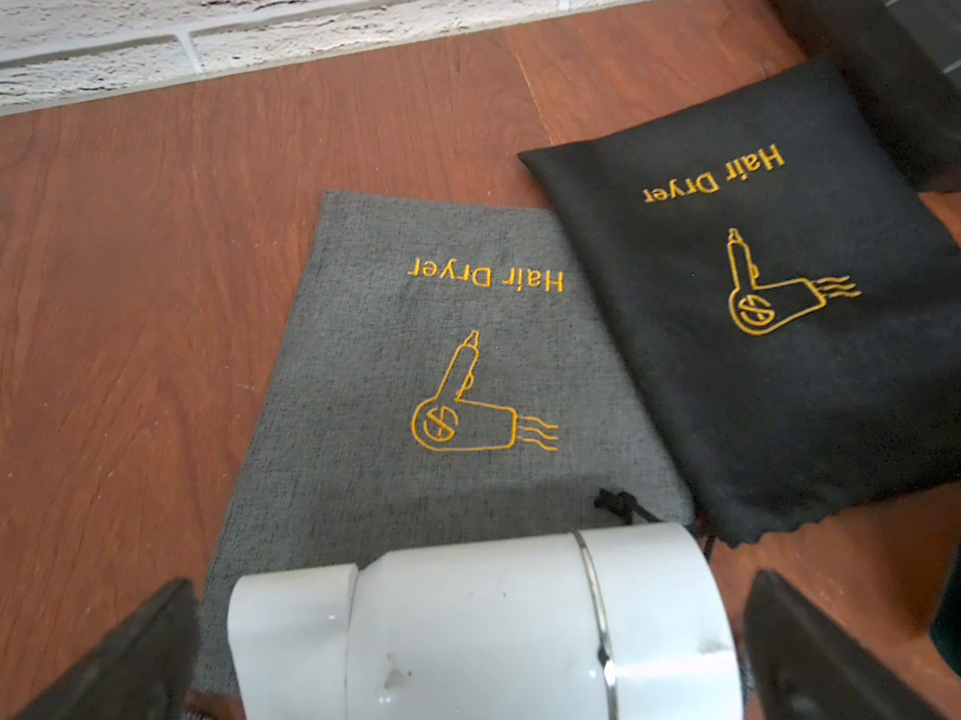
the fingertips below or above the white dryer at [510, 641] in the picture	Above
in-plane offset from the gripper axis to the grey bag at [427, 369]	Left 0.026 metres, down 0.083 metres
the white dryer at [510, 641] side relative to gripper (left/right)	Right
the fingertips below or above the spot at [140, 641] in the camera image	Above
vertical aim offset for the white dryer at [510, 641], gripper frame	Down 0.080 metres
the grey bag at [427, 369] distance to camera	0.291 metres
